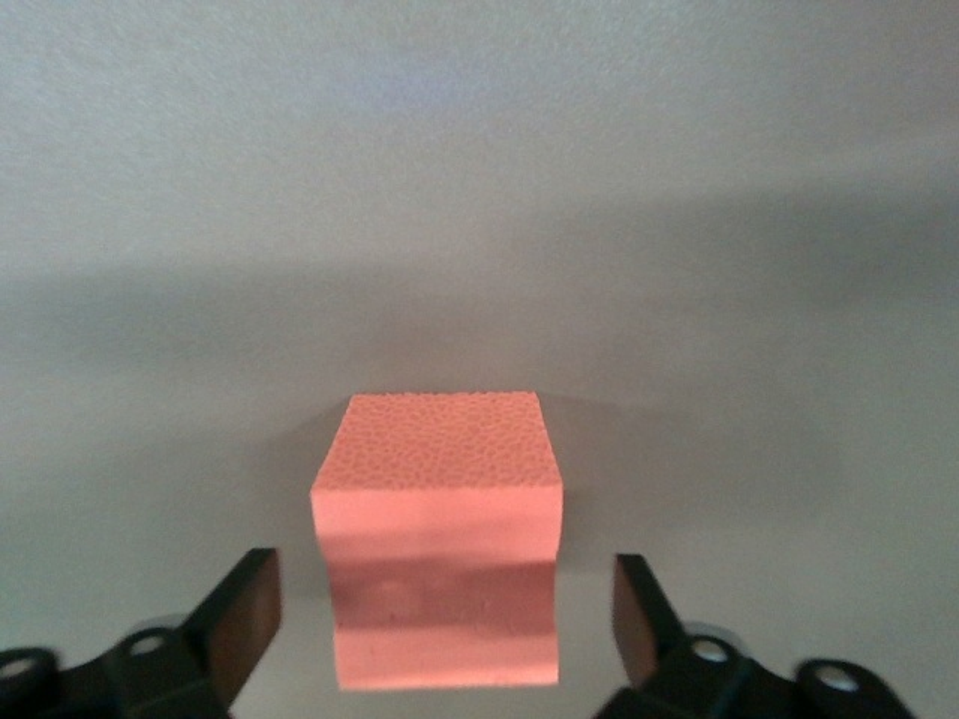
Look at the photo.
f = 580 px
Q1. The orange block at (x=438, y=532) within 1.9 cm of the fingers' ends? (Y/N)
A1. N

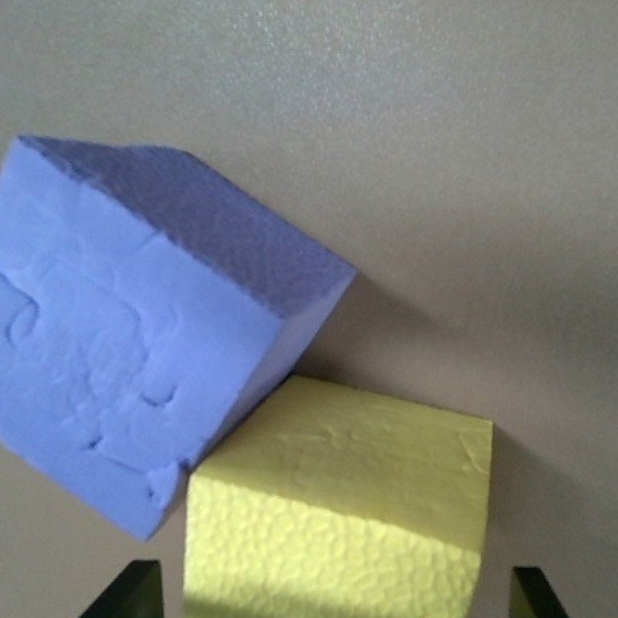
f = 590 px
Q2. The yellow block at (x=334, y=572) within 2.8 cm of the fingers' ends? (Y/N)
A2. N

